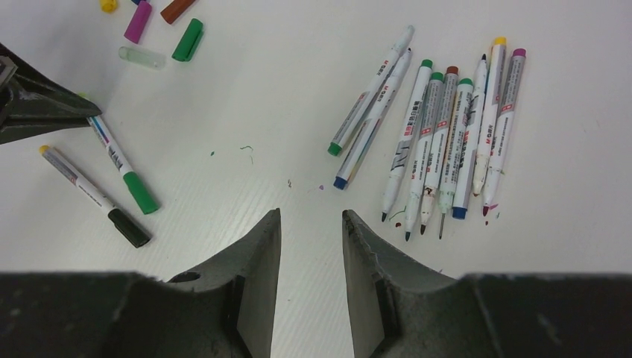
Query: Where's the black cap at (137, 236) relative to the claw, left or right?
Result: left
Query: whats the distance gripper tips -> the green-ended pen at (145, 201)
Result: 18.4 centimeters
Query: Distance from the jaw tips to the black cap at (137, 236) along the approach axis?
Result: 4.9 centimeters
